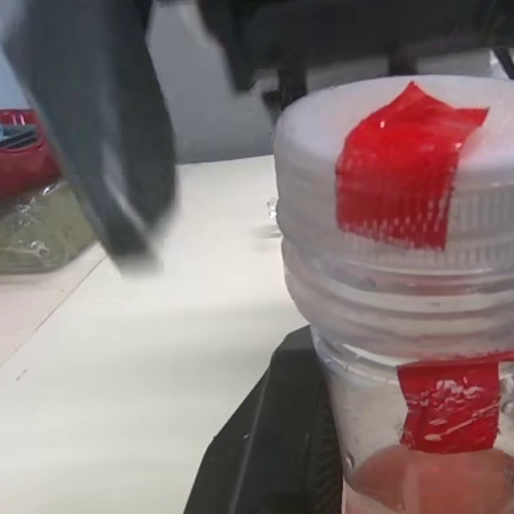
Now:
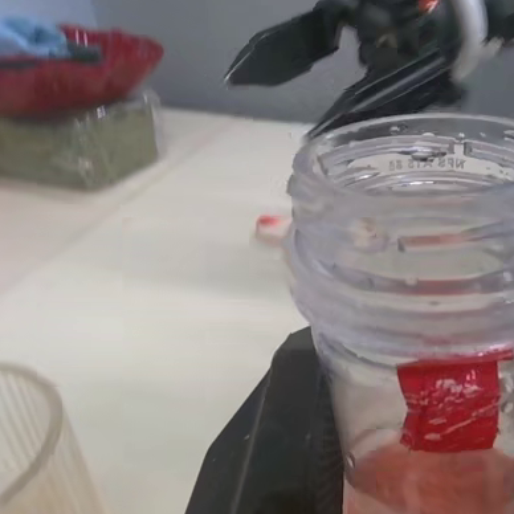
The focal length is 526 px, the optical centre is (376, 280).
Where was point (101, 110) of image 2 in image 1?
[46, 187]
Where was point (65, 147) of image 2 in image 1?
[15, 233]
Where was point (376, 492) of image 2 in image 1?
on the gripper
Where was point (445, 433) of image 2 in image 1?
on the gripper
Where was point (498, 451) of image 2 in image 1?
on the gripper
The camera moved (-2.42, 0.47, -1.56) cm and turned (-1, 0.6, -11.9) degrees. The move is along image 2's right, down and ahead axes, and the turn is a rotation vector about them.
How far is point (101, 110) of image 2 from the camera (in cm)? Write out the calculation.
Same point in image 1: (46, 187)
Lens distortion: small
With the camera's turn undone = (46, 187) rotated by (1, -0.6, 11.9) degrees = (64, 109)
Shift in x = 64 - 101 = -37 px
Pixels from centre = 64 - 376 = -312 px
Depth = (focal length * move right - pixels from centre * move ahead) / shift = (526 * (-2.42) - (-312) * (-1.56)) / (-37) = (-1272.92 - 486.72) / (-37) = -1759.64 / (-37) = 47.6 cm
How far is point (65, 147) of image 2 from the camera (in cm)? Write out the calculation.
Same point in image 1: (15, 233)
Lens distortion: too large to triangulate
Estimated depth ~ 44.9 cm
